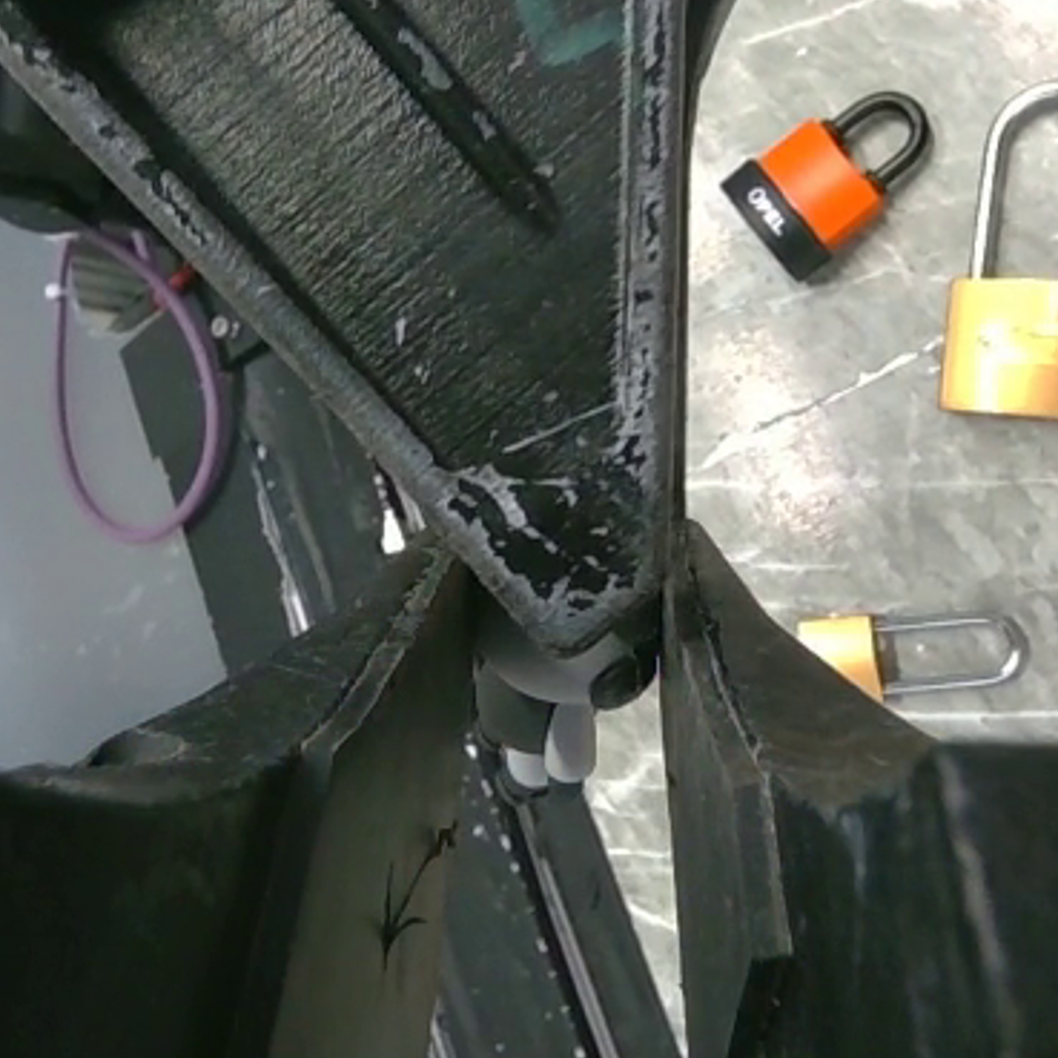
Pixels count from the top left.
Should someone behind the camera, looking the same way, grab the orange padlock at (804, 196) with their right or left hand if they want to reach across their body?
left
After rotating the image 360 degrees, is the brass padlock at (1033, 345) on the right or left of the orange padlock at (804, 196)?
right
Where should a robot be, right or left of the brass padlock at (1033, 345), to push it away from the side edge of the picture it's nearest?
right
